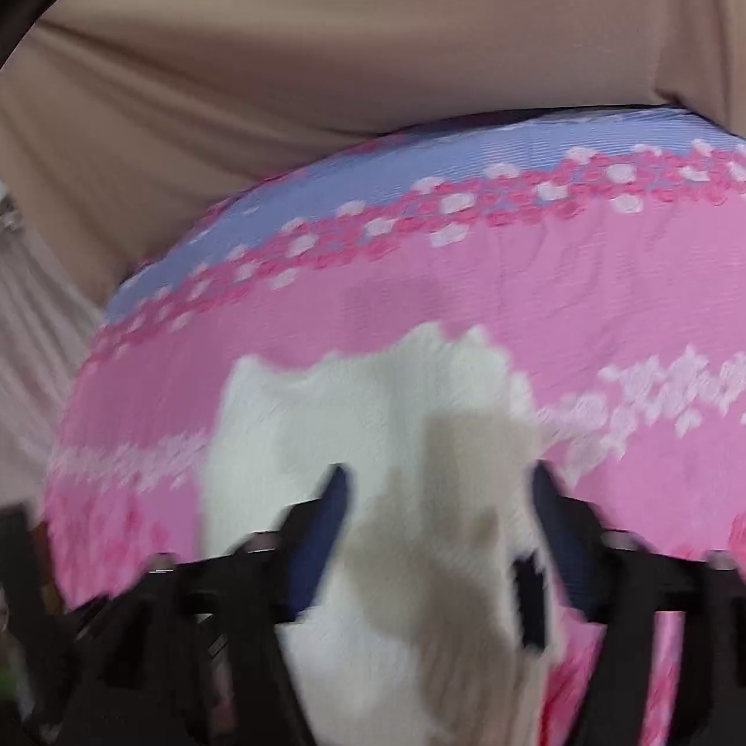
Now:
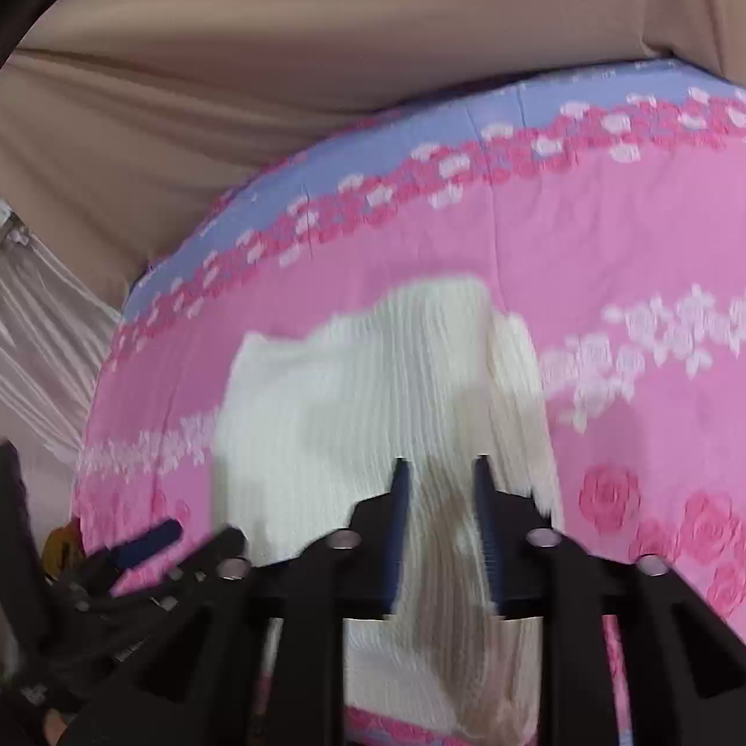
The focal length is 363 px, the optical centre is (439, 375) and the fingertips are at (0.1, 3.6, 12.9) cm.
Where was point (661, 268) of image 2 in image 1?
[657, 325]
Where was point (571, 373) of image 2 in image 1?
[567, 429]
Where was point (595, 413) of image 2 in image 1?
[587, 469]
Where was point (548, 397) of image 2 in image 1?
[544, 451]
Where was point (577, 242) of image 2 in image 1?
[578, 293]
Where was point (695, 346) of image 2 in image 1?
[686, 407]
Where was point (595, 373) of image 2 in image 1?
[590, 430]
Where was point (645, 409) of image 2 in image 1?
[636, 466]
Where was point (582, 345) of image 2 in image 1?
[579, 401]
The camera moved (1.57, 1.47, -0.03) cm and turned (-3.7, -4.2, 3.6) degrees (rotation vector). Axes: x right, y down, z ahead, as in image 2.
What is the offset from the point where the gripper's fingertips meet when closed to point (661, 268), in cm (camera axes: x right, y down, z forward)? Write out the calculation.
Same point in image 1: (657, 325)
Lens distortion: too large to triangulate
Depth ≈ 20.8 cm
Right of the camera ≈ 15.3 cm
Down from the camera ≈ -7.4 cm
Offset = (right, down, depth) - fingertips = (15.3, -7.4, 20.8) - (0.1, 3.6, 12.9) = (15.2, -11.0, 7.9) cm
Is that point where the fingertips would close? no
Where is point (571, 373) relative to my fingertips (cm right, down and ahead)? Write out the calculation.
Same point in image 1: (567, 429)
Lens distortion: small
Without the rotation = (567, 429) rotated by (3.7, 4.2, -3.6) degrees = (599, 397)
Parallax in x = 599 - 571 = 28 px
Pixels from centre = 599 - 439 = 160 px
Depth = (focal length * move right - pixels from centre * move ahead) / parallax = (363 * 1.57 - 160 * (-0.03)) / 28 = (569.91 - (-4.8)) / 28 = 574.71 / 28 = 20.5 cm
Right of the camera ≈ 7.8 cm
Down from the camera ≈ -0.1 cm
Offset = (right, down, depth) - fingertips = (7.8, -0.1, 20.5) - (0.1, 3.6, 12.9) = (7.7, -3.7, 7.6) cm
Is that point where the fingertips would close? no
